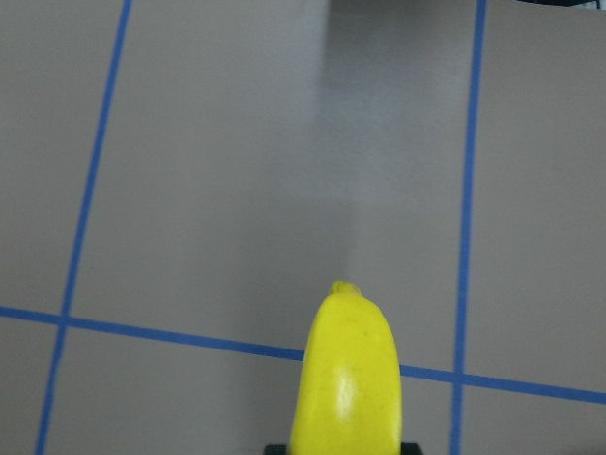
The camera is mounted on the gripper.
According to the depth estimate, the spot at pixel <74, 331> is 47.0 cm from the camera.
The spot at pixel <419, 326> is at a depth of 44.3 cm.
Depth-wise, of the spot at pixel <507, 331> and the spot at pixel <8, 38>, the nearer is the spot at pixel <507, 331>.
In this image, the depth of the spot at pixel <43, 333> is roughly 47.2 cm.
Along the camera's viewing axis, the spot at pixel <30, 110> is 51.7 cm out.
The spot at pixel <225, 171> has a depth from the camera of 48.6 cm.
